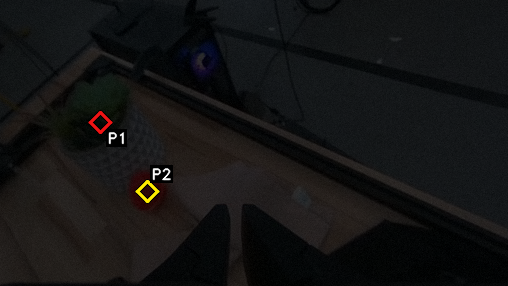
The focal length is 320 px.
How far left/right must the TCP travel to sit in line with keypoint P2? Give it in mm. 103 mm to the left
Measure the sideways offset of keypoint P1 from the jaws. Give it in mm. 162 mm to the left
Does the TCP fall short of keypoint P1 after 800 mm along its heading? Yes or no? no
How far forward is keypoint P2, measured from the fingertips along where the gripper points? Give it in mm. around 340 mm
